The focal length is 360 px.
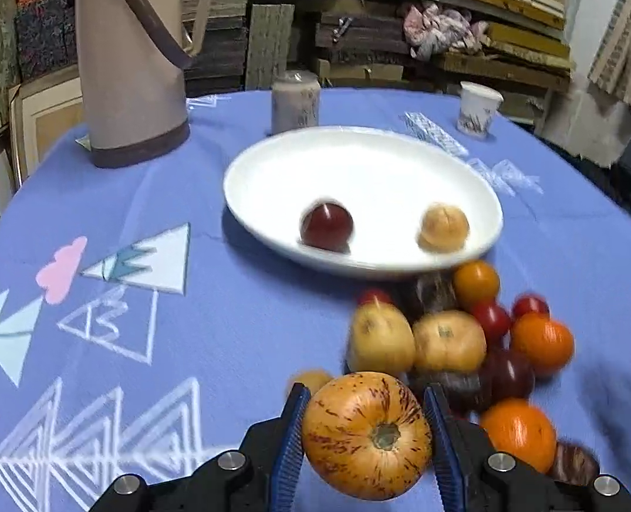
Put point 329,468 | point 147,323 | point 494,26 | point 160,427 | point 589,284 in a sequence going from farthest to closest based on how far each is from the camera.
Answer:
point 494,26 → point 589,284 → point 147,323 → point 160,427 → point 329,468

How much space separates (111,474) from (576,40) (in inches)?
83.76

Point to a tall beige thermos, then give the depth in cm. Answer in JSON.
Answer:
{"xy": [132, 38], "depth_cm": 33.9}

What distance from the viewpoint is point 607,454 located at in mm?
150

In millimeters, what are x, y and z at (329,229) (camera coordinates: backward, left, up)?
(-259, -10, 19)

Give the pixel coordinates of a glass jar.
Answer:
(296, 102)

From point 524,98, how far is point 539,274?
155.2cm

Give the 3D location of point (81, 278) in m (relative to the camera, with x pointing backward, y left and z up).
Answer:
(-0.268, 0.206, -0.012)

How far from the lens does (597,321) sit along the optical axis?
0.797ft

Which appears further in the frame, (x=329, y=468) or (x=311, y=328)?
(x=311, y=328)

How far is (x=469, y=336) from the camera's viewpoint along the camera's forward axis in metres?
0.192

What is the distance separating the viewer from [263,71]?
52.19 inches

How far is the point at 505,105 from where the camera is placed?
4.608 ft

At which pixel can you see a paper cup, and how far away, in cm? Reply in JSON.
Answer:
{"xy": [479, 108], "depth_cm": 52.2}

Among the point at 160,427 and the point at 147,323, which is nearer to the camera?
the point at 160,427

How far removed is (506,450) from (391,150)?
357mm

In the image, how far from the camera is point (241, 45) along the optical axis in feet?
4.026

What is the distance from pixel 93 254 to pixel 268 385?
218 mm

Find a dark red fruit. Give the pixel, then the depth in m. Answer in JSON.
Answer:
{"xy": [327, 226], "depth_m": 0.258}

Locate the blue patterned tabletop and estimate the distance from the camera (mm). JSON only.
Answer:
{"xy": [132, 372], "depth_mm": 203}

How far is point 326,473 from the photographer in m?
0.093

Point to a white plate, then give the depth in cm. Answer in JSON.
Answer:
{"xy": [367, 161], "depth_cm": 41.3}

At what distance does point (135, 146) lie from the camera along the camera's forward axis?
1.404 ft
